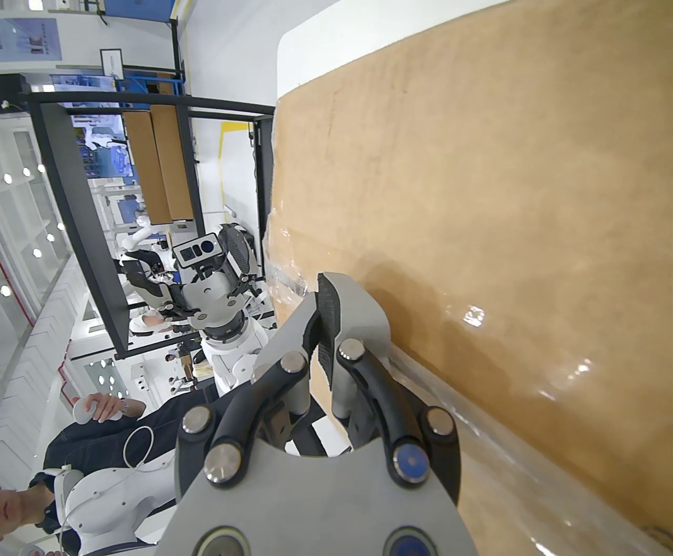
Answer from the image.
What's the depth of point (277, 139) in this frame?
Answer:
19.0 centimeters
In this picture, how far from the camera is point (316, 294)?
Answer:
11.7 centimeters
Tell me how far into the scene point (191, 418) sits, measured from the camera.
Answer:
6.9 centimeters
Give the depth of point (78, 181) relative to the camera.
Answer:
67.1 centimeters
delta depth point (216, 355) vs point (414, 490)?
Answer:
33.3 centimeters
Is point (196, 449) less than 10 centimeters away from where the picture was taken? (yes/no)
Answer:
yes
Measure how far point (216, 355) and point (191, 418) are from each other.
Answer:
35.9 centimeters
